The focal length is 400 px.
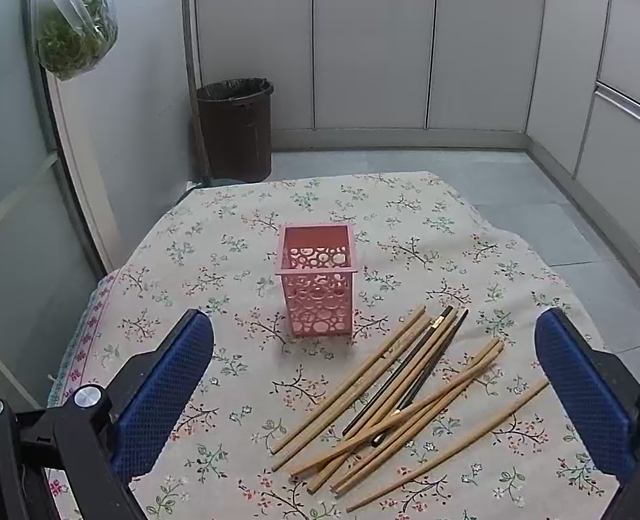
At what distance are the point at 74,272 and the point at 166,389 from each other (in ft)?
1.75

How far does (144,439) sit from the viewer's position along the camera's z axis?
8.0 cm

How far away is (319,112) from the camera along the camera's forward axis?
51.93 inches

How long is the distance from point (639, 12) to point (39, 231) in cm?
124.8

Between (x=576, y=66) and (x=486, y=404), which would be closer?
(x=486, y=404)

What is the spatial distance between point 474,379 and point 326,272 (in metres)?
0.19

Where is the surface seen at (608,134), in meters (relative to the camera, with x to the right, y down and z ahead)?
(0.765, -0.316, 0.813)

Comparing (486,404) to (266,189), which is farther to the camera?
(266,189)

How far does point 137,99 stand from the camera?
82.7 cm

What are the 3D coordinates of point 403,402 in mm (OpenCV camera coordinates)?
(76, 139, 360)

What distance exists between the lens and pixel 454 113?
129.6cm

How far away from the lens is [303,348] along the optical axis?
42.6 centimetres

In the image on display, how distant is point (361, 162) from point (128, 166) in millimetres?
793

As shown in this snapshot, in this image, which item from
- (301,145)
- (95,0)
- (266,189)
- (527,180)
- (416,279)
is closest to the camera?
(95,0)

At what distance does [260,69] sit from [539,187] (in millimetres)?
1033

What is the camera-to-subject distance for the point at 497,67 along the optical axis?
1165mm

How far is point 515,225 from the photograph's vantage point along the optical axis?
1.01 m

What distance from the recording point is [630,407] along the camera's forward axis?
60 mm

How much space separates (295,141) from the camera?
1.39m

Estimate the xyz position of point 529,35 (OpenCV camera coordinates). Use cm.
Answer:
(71.5, -77.0, 107.3)

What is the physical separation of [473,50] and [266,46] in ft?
2.32

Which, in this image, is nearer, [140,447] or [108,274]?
[140,447]

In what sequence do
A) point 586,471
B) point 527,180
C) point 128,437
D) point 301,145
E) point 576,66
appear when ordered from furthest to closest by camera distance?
point 301,145
point 527,180
point 576,66
point 586,471
point 128,437
